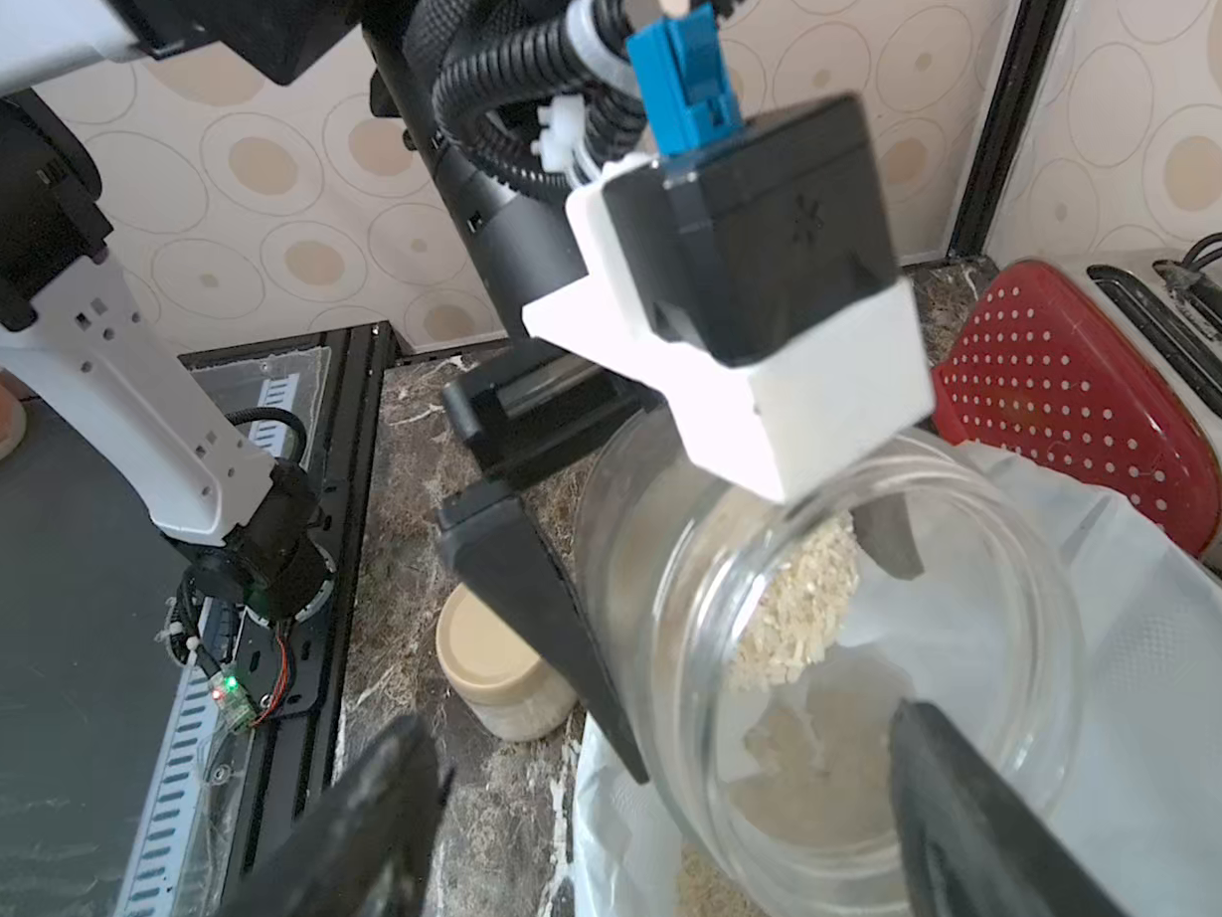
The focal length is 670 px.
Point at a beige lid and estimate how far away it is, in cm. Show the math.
Pixel: (496, 670)
Edge pixels: (440, 617), (524, 698)
Size in the image = √((524 − 440)² + (698 − 617)²) = 117 px
True size ≈ 7.6 cm
Depth = focal length × true size / size in the image = 670 × 7.6 / 117 = 43.5 cm
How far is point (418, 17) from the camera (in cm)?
13.7
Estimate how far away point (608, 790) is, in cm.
22.2
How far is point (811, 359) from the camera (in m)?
0.092
